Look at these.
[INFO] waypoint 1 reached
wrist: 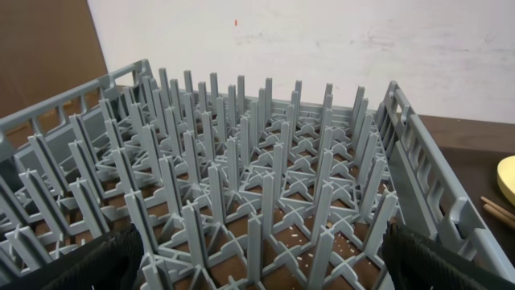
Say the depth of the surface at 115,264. Roughly 7.9 cm
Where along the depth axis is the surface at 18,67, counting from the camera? Roughly 47.0 cm
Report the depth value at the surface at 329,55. Roughly 54.3 cm
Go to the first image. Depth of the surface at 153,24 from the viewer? Roughly 58.2 cm
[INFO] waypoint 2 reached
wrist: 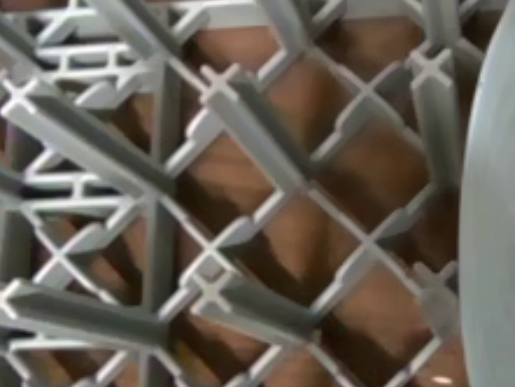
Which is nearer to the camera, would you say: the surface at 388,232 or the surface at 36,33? The surface at 388,232
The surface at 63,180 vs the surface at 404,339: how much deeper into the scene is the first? Roughly 4.2 cm
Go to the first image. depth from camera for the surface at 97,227 Roughly 26.7 cm
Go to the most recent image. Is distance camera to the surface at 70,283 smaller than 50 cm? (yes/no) Yes
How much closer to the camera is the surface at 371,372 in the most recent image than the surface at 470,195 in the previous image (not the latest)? 9.7 cm
